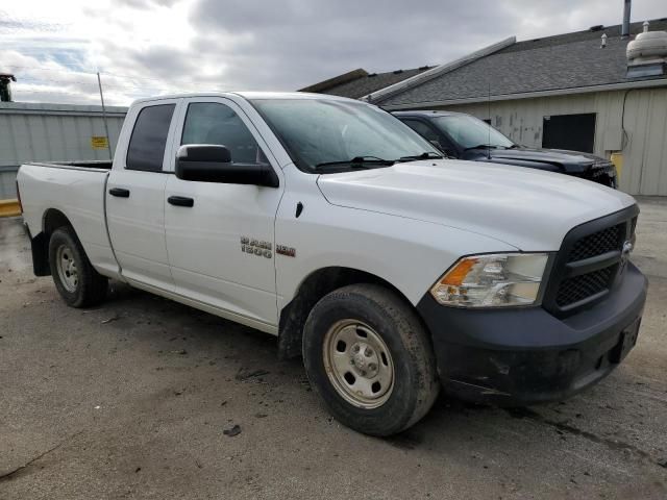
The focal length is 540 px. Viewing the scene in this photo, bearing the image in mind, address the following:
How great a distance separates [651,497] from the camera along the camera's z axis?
2.46m

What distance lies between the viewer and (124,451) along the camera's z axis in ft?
9.62

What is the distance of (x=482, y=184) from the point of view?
2951 millimetres

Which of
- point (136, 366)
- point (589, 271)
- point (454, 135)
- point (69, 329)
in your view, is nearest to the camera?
point (589, 271)

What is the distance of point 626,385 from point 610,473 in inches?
43.0

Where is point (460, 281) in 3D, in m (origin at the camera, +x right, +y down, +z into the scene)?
(0.57, 0.14, 2.45)

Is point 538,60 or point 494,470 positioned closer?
point 494,470

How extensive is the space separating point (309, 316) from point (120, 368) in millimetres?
1768

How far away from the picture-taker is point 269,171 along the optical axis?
321 centimetres

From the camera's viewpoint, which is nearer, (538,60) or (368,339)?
(368,339)

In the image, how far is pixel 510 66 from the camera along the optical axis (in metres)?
16.9

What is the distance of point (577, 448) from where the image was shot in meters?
2.86

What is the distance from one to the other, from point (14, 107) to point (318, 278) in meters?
12.3

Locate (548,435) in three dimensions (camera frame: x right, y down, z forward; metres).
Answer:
(1.19, 1.03, 3.00)

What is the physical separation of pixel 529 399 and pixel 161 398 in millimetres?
2286

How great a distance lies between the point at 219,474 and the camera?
271cm

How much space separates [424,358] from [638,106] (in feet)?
42.1

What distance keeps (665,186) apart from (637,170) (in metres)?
0.73

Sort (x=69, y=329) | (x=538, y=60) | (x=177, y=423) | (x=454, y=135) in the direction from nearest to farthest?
(x=177, y=423)
(x=69, y=329)
(x=454, y=135)
(x=538, y=60)

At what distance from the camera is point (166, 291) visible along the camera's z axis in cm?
422

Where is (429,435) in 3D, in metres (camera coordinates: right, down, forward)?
(0.54, 1.03, 3.02)

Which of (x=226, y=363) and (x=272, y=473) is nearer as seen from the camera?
(x=272, y=473)

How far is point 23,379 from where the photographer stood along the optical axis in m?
3.88
